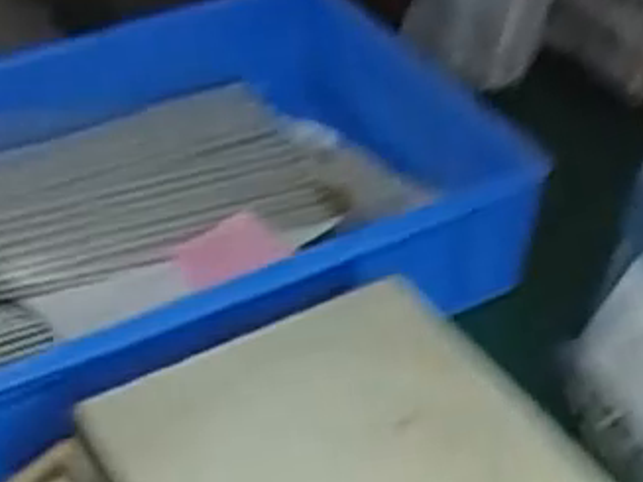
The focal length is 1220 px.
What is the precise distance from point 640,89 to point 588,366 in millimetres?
342

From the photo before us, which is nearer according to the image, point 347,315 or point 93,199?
point 347,315

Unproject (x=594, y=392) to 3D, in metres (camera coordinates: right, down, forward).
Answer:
(0.166, 0.092, 0.756)

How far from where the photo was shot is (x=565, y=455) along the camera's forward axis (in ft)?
2.044

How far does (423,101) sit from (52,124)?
0.875 feet

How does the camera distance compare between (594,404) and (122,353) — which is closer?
(122,353)

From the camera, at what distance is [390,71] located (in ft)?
2.915

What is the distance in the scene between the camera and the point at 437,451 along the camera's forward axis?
60.7cm

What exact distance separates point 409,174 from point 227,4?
0.608ft

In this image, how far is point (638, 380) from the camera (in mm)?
727

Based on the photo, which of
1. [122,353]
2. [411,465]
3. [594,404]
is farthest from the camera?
[594,404]

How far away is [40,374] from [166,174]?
0.765 feet

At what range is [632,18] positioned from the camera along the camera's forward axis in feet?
3.336

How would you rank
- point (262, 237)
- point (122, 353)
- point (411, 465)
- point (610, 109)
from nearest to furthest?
point (411, 465)
point (122, 353)
point (262, 237)
point (610, 109)

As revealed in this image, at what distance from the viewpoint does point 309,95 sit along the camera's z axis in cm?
92.0

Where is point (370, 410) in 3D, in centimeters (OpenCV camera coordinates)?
(2.5, 8.7, 63.3)

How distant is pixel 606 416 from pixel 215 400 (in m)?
0.259

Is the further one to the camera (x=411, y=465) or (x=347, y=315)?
(x=347, y=315)

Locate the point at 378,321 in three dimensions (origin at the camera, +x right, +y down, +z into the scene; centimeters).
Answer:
(3.1, 4.4, 67.7)

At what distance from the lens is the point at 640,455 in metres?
0.731

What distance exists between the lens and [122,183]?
0.835 meters

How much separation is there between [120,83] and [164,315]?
0.279 meters

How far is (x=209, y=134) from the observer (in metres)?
0.883
